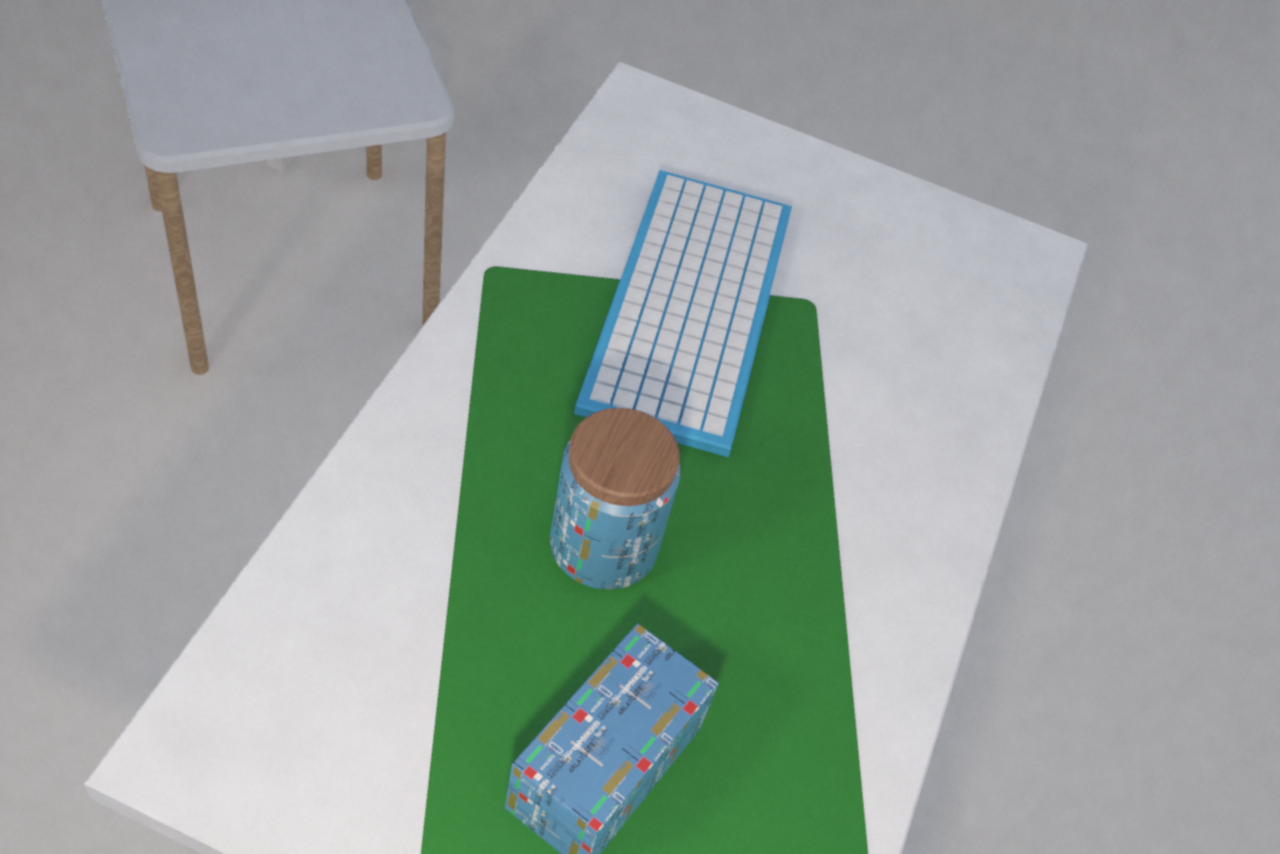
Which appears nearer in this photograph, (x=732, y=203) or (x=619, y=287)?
(x=619, y=287)

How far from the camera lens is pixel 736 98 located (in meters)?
2.796

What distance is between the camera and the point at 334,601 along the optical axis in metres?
0.977

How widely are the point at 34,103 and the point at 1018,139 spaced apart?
6.346ft

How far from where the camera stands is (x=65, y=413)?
2099 millimetres

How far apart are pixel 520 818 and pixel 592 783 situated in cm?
7.9

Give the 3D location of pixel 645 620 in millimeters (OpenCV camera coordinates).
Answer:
(4, 143, 1002)

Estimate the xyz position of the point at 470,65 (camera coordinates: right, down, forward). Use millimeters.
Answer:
(-341, -727, 2739)

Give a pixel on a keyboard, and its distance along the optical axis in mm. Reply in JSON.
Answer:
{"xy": [689, 311], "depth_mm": 1178}

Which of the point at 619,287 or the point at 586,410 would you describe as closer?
the point at 586,410

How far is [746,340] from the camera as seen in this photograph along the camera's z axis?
1.162 m

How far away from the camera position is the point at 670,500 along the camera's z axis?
94.9 cm

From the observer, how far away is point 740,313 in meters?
1.181

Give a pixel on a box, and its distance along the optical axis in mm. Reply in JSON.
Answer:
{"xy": [609, 745], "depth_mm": 861}

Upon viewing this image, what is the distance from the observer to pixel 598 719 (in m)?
0.870

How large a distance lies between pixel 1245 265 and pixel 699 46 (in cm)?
119.5

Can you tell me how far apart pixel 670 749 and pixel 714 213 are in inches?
21.61

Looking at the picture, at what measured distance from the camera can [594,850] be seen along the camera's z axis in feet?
2.820

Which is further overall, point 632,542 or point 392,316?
point 392,316
